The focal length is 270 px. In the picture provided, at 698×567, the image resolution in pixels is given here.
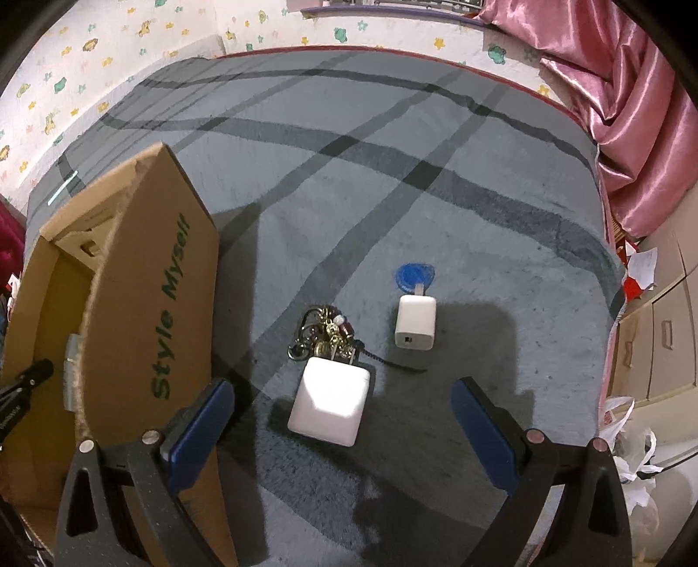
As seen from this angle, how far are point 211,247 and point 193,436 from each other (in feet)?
0.589

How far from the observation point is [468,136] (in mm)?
311

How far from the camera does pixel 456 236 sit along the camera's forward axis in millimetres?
227

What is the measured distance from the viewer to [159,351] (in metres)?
0.122

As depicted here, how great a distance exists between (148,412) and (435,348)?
0.601 feet

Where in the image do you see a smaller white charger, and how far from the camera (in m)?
(415,322), 0.174 m

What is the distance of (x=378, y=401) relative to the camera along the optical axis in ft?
0.557

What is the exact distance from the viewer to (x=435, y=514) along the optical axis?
121 mm

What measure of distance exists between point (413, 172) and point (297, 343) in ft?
0.737

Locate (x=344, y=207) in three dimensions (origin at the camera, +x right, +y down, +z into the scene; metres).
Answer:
(0.000, -0.092, 0.252)

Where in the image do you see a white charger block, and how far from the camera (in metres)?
(330, 401), 0.156 metres

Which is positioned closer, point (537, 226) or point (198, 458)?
point (198, 458)

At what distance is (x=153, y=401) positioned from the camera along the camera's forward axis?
0.107m

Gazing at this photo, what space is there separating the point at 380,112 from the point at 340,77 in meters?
0.229

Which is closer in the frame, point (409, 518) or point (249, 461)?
point (409, 518)

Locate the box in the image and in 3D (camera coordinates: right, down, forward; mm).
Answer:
(144,284), at (-110, -10, 118)

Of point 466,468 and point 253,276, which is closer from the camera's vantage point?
point 466,468

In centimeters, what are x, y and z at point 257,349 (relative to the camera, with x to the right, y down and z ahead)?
(-6.4, 3.5, 19.1)

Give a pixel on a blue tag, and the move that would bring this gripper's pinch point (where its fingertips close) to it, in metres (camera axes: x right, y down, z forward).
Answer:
(412, 276), offset (0.053, -0.057, 0.080)

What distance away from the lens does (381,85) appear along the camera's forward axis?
408 millimetres

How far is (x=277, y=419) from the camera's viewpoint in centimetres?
16.6
